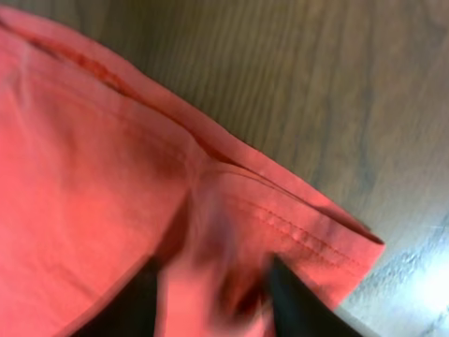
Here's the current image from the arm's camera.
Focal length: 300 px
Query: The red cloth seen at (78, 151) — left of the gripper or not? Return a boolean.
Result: true
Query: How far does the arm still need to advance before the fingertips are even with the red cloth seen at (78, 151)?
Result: Still 11.1 cm.
